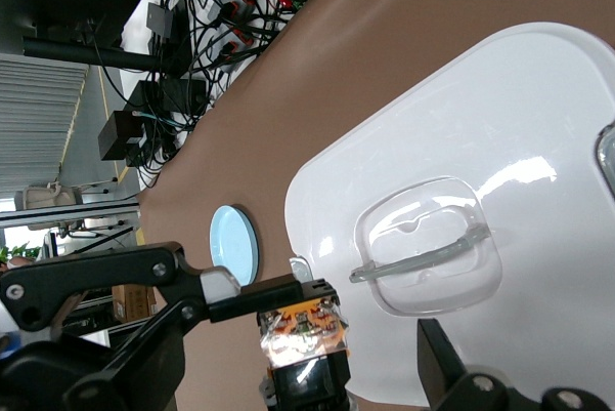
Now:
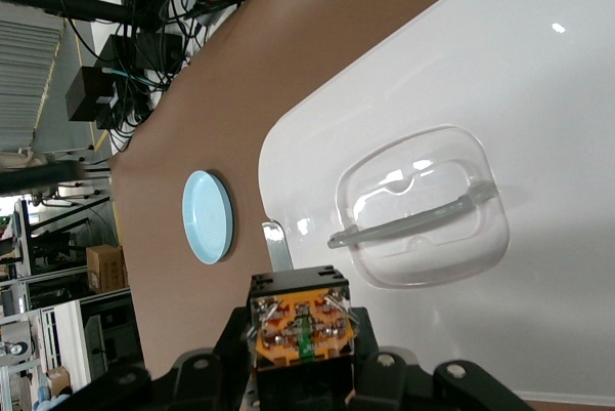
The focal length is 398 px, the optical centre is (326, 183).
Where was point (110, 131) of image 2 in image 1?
[138, 168]
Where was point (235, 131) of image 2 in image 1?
[258, 169]
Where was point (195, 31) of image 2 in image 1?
[218, 77]
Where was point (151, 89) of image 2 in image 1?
[178, 130]
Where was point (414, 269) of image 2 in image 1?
[425, 298]
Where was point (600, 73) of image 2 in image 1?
[563, 139]
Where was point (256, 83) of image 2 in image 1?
[276, 125]
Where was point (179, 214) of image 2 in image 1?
[206, 246]
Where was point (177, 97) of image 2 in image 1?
[202, 138]
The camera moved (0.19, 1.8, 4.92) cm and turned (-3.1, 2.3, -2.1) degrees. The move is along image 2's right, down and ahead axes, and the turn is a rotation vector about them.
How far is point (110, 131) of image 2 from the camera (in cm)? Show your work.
In image 1: (138, 168)
Lens distortion: small
Corrected for the turn = (138, 168) rotated by (3.1, -2.3, 2.1) degrees = (118, 138)
Shift in x = 118 − 110 = 8 px, too small to triangulate
Depth by eye ≈ 122.1 cm
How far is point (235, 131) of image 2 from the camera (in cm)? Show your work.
In image 1: (258, 169)
Lens distortion: small
Corrected for the turn = (258, 169) rotated by (3.1, -2.3, 2.1) degrees = (242, 144)
Shift in y = 144 − 131 = 13 px
Pixels from centre = 144 − 183 = -39 px
Depth = (focal length × move down − pixels from centre × move ahead) ÷ shift = (398 × 1.8 − (-39) × 4.92) ÷ 13 = (716.4 − (-191.88)) ÷ 13 = 908.28 ÷ 13 = 69.9 cm
